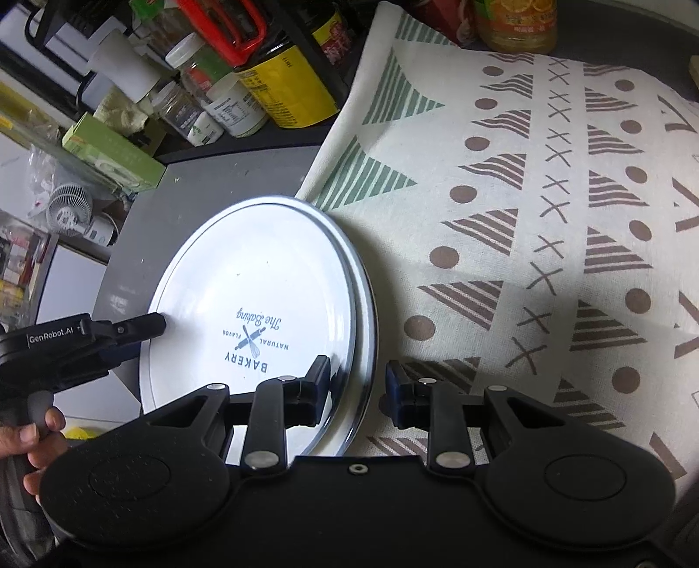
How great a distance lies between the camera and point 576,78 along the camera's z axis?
0.597 ft

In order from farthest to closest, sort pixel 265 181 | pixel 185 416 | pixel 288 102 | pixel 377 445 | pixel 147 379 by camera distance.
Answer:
pixel 265 181
pixel 288 102
pixel 147 379
pixel 377 445
pixel 185 416

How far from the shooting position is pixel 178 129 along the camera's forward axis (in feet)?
1.009

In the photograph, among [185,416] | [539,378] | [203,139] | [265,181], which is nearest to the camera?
[185,416]

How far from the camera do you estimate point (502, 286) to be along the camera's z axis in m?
0.168

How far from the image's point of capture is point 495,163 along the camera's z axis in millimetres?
192

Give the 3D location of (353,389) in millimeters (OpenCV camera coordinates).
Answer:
(-2, 44, 135)

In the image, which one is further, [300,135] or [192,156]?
[192,156]

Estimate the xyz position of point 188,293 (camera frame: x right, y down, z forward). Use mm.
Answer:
(-122, 4, 211)

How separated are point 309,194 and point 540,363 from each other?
0.622 feet

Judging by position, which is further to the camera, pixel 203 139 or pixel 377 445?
pixel 203 139

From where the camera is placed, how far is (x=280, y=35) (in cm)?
16.8

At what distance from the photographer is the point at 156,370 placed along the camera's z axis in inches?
7.71

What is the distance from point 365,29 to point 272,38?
9.7cm

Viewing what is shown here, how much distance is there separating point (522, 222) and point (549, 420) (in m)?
0.138

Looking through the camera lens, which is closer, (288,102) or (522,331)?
(522,331)

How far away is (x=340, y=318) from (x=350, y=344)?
1.5 cm

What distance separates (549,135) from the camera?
0.182m

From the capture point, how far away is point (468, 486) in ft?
0.161

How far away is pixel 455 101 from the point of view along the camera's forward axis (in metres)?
0.225

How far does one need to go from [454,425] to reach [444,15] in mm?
326

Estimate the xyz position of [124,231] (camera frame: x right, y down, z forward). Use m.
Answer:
(-0.365, -0.087, 0.408)

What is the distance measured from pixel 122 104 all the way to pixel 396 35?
441mm
